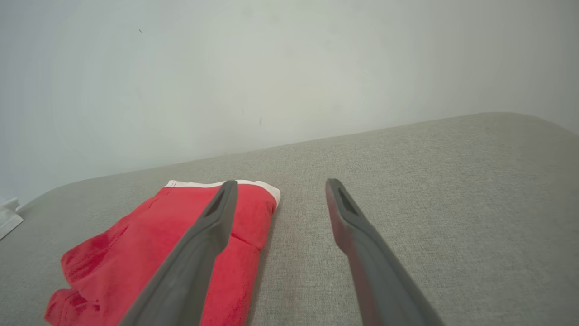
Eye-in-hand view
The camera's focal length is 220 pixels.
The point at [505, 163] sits 228 mm from the camera.
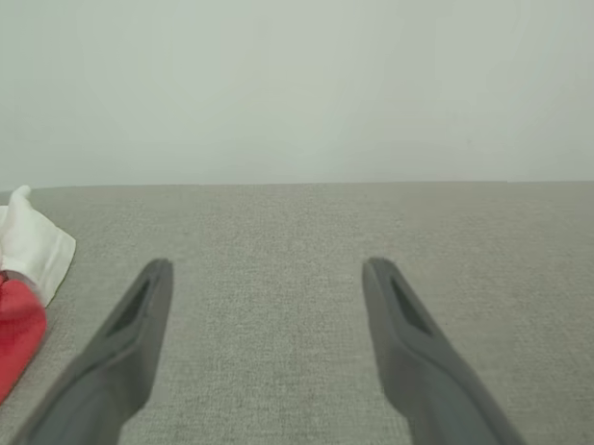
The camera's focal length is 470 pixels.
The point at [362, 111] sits 609 mm from the camera.
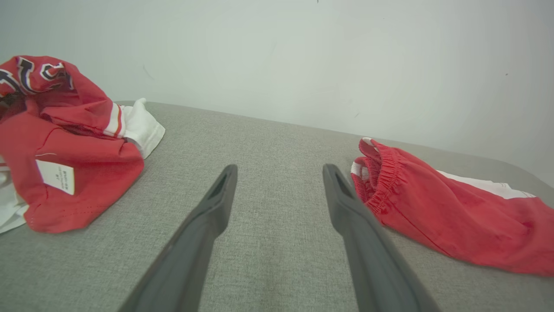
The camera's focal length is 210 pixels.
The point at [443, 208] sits 219 mm from the camera.
